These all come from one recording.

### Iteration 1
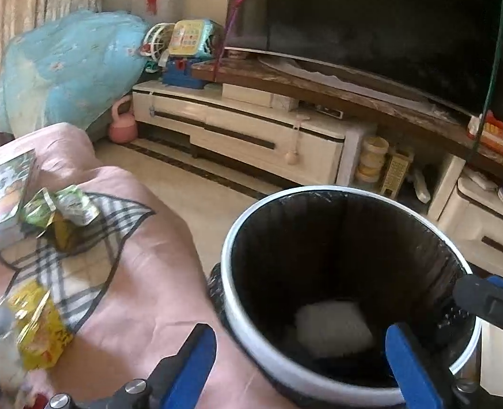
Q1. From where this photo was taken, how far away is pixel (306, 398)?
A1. Approx. 12.5 cm

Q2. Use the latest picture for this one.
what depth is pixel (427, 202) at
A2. Approx. 89.6 cm


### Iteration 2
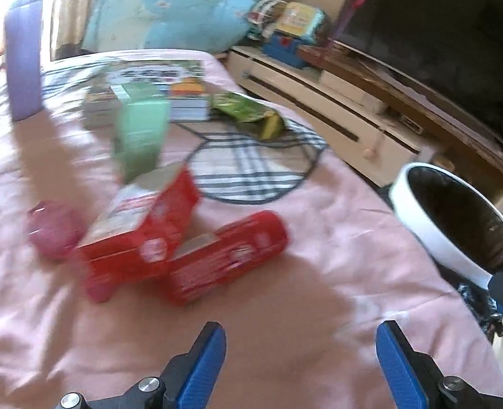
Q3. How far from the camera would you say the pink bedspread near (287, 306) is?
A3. Approx. 17.7 cm

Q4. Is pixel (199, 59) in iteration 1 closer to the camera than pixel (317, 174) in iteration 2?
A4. No

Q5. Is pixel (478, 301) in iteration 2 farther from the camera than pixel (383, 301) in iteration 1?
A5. No

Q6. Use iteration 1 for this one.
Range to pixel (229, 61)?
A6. Approx. 111.3 cm

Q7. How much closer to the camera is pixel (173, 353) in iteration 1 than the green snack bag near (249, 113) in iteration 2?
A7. 17.6 cm

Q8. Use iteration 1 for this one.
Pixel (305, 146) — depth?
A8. Approx. 93.5 cm

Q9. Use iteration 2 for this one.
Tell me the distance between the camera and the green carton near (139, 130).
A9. Approx. 19.0 cm

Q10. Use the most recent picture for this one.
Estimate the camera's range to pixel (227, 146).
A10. Approx. 30.2 cm

